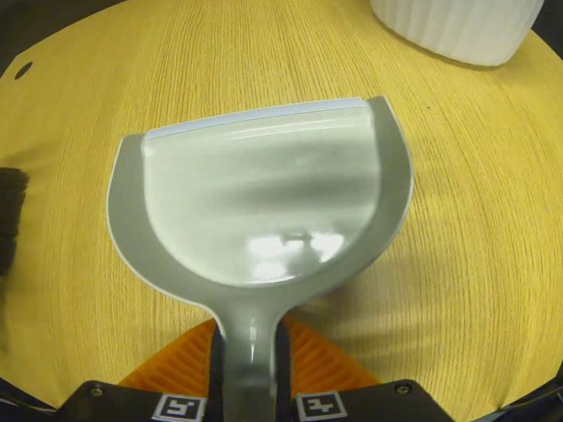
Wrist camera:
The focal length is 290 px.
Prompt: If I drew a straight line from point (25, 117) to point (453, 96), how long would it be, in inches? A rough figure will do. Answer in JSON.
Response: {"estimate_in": 19}

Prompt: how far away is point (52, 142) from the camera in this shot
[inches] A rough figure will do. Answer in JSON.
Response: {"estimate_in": 8}

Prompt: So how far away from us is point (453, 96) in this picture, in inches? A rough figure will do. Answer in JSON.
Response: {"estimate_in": 7}

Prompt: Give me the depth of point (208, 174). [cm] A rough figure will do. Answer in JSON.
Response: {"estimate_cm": 18}

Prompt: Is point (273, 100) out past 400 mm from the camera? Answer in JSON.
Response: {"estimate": false}

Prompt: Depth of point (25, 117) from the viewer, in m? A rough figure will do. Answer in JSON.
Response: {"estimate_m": 0.23}

